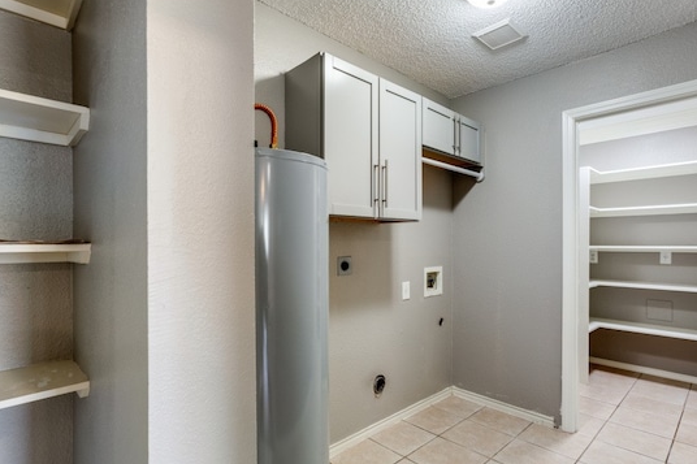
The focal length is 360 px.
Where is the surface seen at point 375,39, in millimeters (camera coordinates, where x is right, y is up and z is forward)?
(164, 1174, 2244)

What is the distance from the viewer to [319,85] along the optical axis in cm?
183

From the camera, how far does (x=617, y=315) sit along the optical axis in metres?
3.81

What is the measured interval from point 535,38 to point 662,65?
29.5 inches

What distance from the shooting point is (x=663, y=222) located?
3570mm

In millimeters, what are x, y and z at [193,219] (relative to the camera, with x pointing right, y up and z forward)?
(-348, 28, 813)

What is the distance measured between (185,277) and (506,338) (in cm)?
259

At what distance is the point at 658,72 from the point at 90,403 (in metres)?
3.18

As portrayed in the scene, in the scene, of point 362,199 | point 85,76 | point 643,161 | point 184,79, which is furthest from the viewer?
point 643,161

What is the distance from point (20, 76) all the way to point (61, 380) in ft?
3.39

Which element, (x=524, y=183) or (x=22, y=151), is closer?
(x=22, y=151)

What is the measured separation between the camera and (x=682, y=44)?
2.06m

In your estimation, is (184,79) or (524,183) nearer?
(184,79)

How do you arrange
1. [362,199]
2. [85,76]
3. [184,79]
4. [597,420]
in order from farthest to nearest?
1. [597,420]
2. [362,199]
3. [85,76]
4. [184,79]

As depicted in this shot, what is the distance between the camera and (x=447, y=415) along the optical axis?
8.81 feet

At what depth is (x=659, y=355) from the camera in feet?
11.5

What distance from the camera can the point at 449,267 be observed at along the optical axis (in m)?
3.07

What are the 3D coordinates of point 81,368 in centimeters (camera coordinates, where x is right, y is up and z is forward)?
(-90, -46, 121)

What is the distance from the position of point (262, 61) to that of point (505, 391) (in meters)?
2.81

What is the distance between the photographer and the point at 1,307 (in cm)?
120

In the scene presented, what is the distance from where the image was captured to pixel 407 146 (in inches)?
88.0

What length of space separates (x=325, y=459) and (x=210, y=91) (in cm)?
126

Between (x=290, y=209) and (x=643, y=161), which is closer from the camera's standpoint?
(x=290, y=209)
